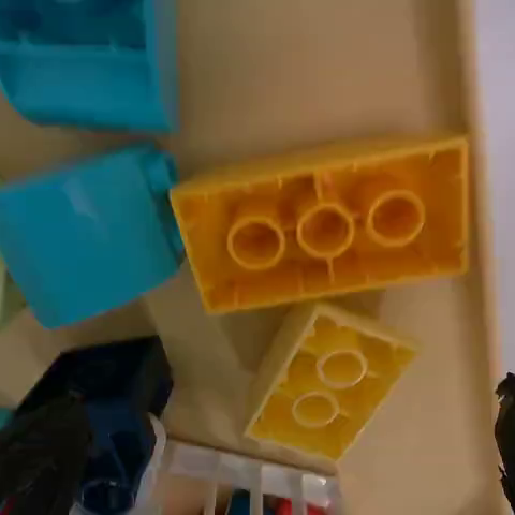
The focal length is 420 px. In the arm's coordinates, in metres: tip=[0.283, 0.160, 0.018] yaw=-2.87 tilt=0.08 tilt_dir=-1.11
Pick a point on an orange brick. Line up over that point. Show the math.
Orange brick: pixel (427, 205)
Going straight down, the gripper lands at: (295, 355)
Offset right in the picture ≈ 0.032 m
Offset up in the picture ≈ 0.043 m
Picture right, in the arm's axes = (cos(yaw), sin(yaw)) = (cos(-2.87), sin(-2.87)) = (-0.963, -0.268)
Picture up, in the arm's axes = (-sin(yaw), cos(yaw)) = (0.268, -0.963)
Move = offset right · picture right + offset up · picture up = 0.032 · (-0.963, -0.268) + 0.043 · (0.268, -0.963) = (-0.019, -0.050) m
New position = tip + move = (0.283, 0.160) + (-0.019, -0.050) = (0.264, 0.110) m
Distance to move = √((-0.019)² + (-0.050)²) = 0.053 m
Lined up to begin with (within 0.02 m)? 0.053 ≥ 0.02, so no
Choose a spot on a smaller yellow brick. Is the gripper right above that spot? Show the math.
Smaller yellow brick: pixel (342, 390)
Going straight down, the gripper lands at: (295, 355)
Offset right in the picture ≈ 0.014 m
Offset up in the picture ≈ -0.014 m
Picture right, in the arm's axes = (cos(yaw), sin(yaw)) = (cos(-2.87), sin(-2.87)) = (-0.963, -0.268)
Picture up, in the arm's axes = (-sin(yaw), cos(yaw)) = (0.268, -0.963)
Move = offset right · picture right + offset up · picture up = 0.014 · (-0.963, -0.268) + (-0.014) · (0.268, -0.963) = (-0.017, 0.010) m
New position = tip + move = (0.283, 0.160) + (-0.017, 0.010) = (0.266, 0.170) m
Distance to move = √((-0.017)² + 0.010²) = 0.01972 m
Lined up (within 0.02 m)? 0.01972 < 0.02, so yes
